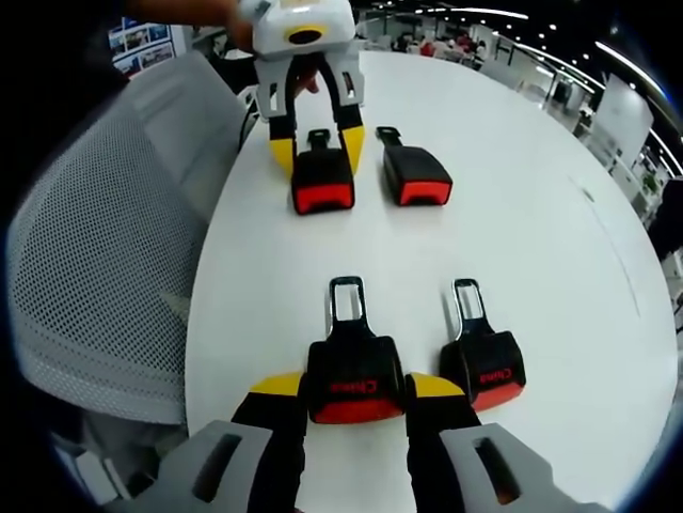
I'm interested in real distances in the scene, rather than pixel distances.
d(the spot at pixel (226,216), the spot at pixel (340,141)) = 13.8 cm.
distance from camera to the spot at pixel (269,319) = 15.5 cm.
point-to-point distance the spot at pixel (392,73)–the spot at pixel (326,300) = 75.8 cm.
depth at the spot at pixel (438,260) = 18.0 cm.
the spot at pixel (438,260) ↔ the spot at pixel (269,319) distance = 14.2 cm.
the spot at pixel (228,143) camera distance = 26.9 cm.
